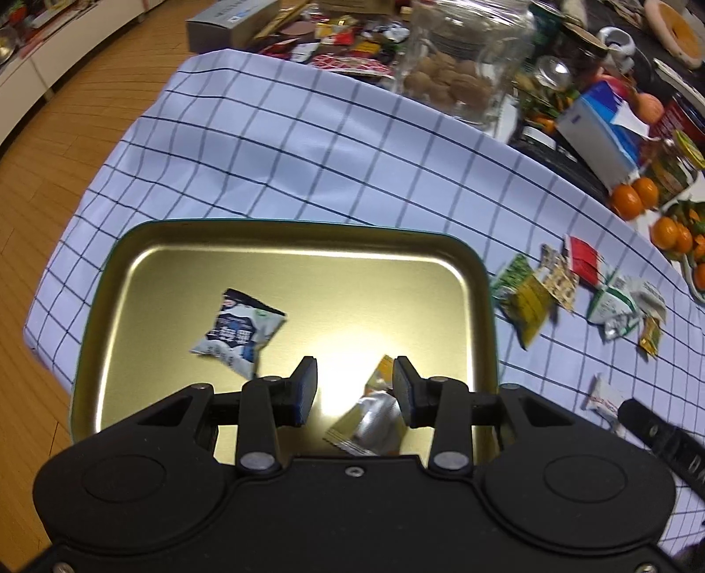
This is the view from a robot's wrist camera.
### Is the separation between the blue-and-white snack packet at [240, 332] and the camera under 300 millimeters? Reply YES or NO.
YES

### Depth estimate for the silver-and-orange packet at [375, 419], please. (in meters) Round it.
0.20

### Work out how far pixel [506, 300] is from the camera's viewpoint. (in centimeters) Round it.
23

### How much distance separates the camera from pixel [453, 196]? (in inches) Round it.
11

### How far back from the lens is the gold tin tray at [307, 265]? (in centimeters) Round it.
25

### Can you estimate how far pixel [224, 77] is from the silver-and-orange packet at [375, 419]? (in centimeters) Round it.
33

